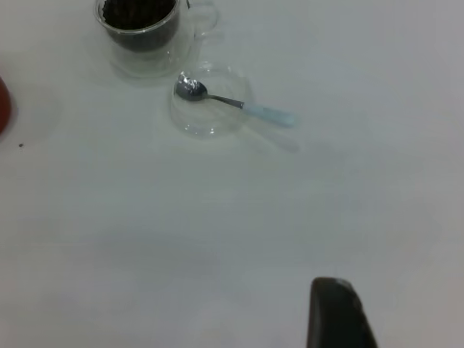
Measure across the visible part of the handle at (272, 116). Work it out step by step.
True span ≈ 5.3 cm
Endpoints: (242, 108), (295, 122)
Span in the image = √((295 − 242)² + (122 − 108)²) = 55 px
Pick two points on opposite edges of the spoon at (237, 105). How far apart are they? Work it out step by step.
True span ≈ 12.6 cm
Endpoints: (177, 83), (291, 126)
Span in the image = √((291 − 177)² + (126 − 83)²) = 122 px
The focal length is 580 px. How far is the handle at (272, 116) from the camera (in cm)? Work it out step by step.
Distance from the camera = focal length × true span ÷ span in the image = 580 × 5.3 ÷ 55 = 55.9 cm
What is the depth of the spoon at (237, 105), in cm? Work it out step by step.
Distance from the camera = focal length × true span ÷ span in the image = 580 × 12.6 ÷ 122 = 59.9 cm
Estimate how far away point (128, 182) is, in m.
0.546
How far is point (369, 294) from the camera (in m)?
0.467
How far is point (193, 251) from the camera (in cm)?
50.3
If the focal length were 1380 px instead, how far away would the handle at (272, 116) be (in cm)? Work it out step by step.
Distance from the camera = focal length × true span ÷ span in the image = 1380 × 5.3 ÷ 55 = 133.0 cm
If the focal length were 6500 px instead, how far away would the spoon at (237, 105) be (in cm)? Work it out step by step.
Distance from the camera = focal length × true span ÷ span in the image = 6500 × 12.6 ÷ 122 = 671.3 cm
